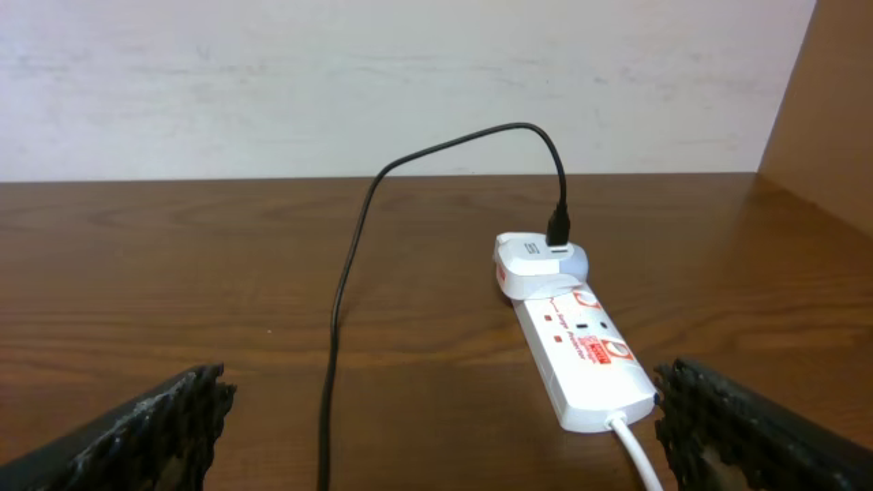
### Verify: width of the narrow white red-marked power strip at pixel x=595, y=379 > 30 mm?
yes

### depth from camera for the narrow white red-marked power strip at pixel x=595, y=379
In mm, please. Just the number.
279

